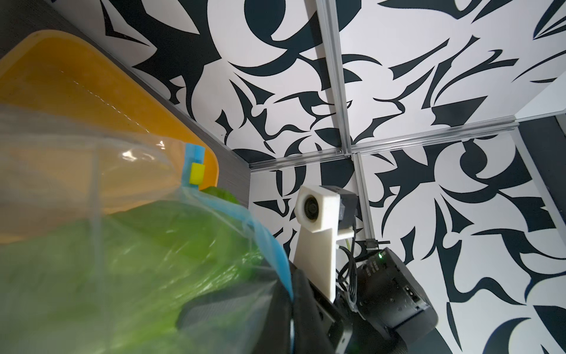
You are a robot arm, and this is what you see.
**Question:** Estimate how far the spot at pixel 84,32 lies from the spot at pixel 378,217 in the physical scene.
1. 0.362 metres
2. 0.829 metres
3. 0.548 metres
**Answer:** 2

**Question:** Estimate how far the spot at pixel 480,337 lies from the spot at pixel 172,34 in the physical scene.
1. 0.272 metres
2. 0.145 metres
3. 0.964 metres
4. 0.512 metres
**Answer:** 3

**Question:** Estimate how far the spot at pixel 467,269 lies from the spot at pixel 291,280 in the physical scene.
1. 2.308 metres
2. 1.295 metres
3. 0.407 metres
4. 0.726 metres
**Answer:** 4

